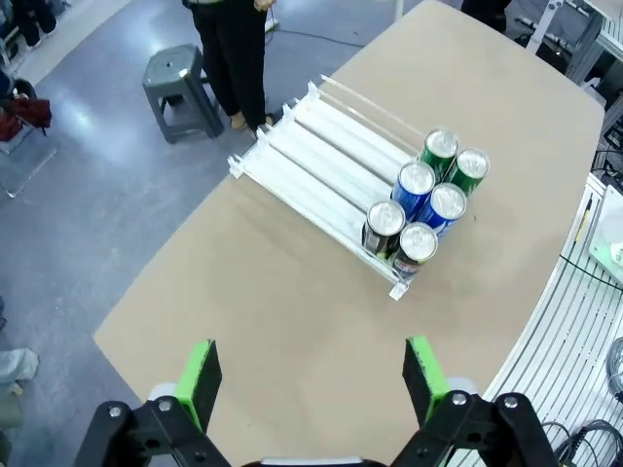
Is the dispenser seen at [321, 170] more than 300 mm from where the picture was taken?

yes

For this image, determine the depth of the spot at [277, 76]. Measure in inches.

74.0 in

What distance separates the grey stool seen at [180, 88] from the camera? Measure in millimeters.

1419 mm

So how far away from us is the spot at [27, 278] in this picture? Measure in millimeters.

1527 mm

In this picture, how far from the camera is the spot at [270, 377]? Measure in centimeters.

52.3 cm

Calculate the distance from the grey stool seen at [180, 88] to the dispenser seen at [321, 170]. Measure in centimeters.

114.6 cm

